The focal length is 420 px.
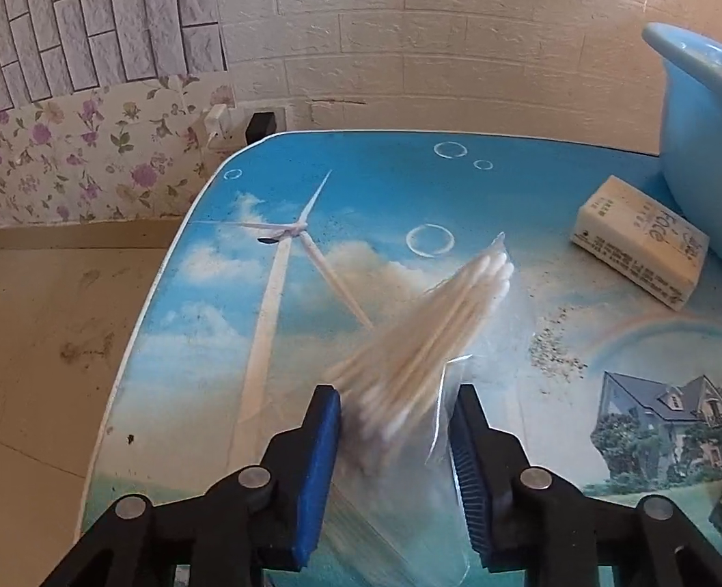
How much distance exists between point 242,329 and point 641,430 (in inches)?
5.94

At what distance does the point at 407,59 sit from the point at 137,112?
1.719ft

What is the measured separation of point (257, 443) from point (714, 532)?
0.159 m

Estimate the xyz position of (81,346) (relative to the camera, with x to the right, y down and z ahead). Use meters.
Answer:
(-0.644, 0.120, 0.805)

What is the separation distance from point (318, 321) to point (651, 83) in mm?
744

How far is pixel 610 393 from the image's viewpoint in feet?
0.417

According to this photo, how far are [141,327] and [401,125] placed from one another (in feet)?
2.071

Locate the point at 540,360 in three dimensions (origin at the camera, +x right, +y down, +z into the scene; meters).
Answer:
(0.064, 0.024, 0.139)

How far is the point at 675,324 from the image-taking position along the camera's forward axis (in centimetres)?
14.3

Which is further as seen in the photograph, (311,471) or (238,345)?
(238,345)

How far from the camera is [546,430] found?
121mm

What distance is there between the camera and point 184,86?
648 mm

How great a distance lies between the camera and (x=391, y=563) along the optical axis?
99mm

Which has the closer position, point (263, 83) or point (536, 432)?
point (536, 432)

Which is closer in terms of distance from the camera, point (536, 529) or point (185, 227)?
point (536, 529)

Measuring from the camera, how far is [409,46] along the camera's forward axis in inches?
22.55

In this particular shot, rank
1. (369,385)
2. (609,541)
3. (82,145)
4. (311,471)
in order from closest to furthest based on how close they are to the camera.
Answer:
(609,541) → (311,471) → (369,385) → (82,145)

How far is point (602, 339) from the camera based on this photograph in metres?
0.142

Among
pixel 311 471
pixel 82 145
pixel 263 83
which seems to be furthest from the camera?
pixel 82 145

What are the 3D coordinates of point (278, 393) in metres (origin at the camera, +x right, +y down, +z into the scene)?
(-0.028, 0.033, 0.137)

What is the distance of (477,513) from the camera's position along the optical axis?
0.074m

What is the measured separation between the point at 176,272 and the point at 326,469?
0.410 ft

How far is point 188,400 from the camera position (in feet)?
0.446
